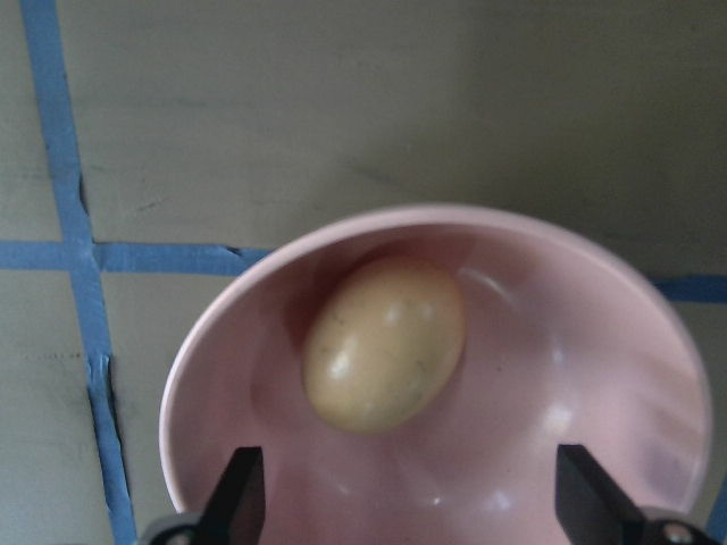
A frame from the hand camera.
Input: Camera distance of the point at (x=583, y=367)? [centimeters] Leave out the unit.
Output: 15.6
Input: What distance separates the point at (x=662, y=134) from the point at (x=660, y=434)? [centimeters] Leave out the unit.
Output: 8.5
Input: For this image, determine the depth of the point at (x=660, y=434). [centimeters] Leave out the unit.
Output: 14.0
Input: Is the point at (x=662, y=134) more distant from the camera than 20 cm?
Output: no
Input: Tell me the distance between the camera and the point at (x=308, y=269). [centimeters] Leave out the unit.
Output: 15.0
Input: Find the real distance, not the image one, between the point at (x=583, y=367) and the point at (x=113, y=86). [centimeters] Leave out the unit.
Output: 16.1
